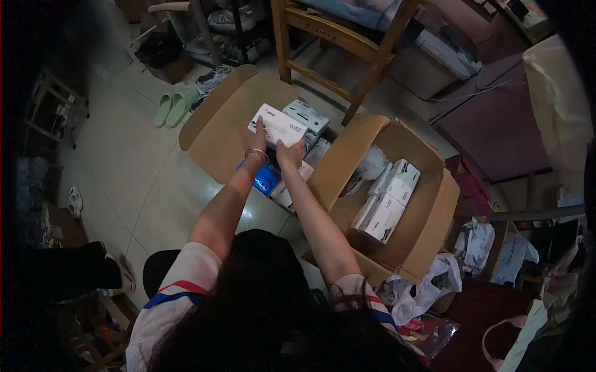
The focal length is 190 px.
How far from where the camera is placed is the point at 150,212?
60.3 centimetres

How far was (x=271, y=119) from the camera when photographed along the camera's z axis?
0.470 meters

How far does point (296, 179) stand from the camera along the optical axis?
0.389 meters

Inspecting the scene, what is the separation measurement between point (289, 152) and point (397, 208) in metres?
0.382

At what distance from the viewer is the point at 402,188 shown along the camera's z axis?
1.881 ft

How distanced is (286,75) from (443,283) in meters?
1.032

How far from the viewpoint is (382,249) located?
1.764 ft

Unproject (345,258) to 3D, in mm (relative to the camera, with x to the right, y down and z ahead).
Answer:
(61, 120, 296)

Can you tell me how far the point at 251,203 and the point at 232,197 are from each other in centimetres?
38.8

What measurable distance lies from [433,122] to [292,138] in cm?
72.5

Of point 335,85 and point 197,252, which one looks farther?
point 335,85

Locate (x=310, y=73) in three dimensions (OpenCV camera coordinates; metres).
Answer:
(0.006, -0.393, 0.578)

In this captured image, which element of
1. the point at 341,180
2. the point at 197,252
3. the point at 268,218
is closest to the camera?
the point at 197,252

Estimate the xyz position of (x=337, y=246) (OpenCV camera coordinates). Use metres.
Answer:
(0.048, 0.099, 0.304)

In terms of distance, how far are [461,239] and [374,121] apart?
0.657 metres

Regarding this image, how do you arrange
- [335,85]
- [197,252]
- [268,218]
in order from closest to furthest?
[197,252] < [335,85] < [268,218]

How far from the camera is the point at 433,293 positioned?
0.504 metres

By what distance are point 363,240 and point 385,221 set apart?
4.67 inches

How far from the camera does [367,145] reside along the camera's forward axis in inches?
17.94

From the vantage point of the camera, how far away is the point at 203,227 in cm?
24.7

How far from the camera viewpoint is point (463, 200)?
0.604 meters

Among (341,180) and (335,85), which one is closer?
(341,180)
